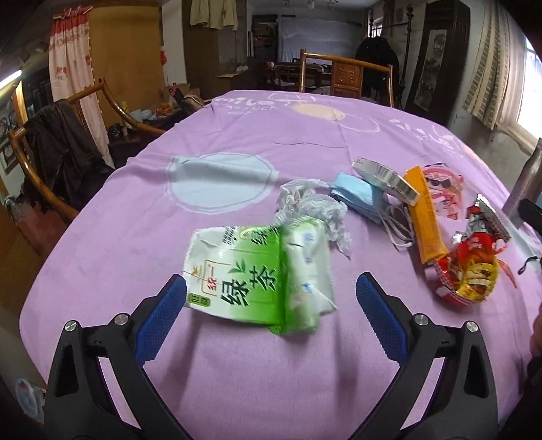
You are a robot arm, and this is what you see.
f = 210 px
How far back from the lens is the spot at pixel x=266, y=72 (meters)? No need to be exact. 2.79
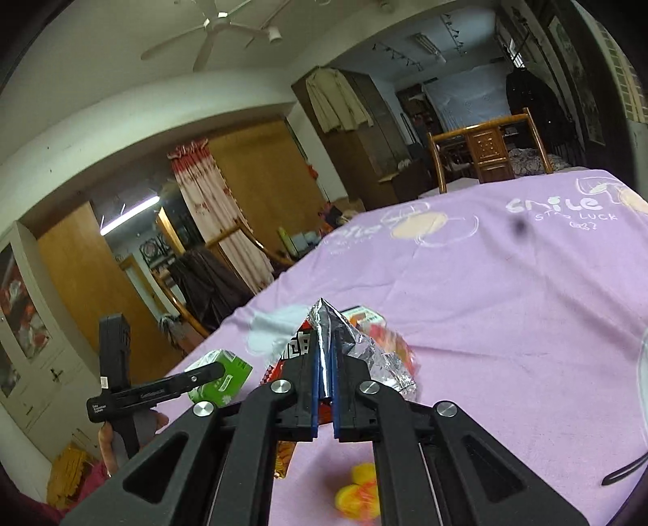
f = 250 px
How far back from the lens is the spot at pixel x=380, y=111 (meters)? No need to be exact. 2.61
